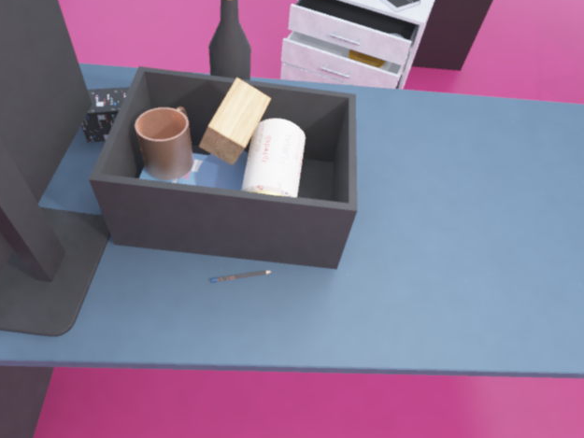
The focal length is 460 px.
From the viewpoint of this photo, the mug at x=169, y=151 is 73.8cm away.
As far as I can tell, the jar at x=275, y=159 is 70.4cm from the camera.
Measured from the camera, the pencil at x=239, y=275 is 76.8cm away.
distance from the pencil at x=239, y=275 to the jar at x=275, y=159 is roughly 20.6cm
As far as I can tell, the surface at x=308, y=189 is 89.4cm from the camera.
Comparing the surface at x=191, y=403 and the surface at x=49, y=273, the smaller distance from the camera belongs to the surface at x=49, y=273.
The depth of the surface at x=202, y=93 is 82.4cm.
The range from the camera to the surface at x=80, y=23 is 253.1cm.
